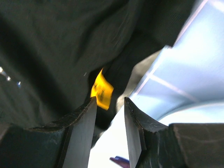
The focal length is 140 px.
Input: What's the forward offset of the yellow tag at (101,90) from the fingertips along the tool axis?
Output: 1.0 cm
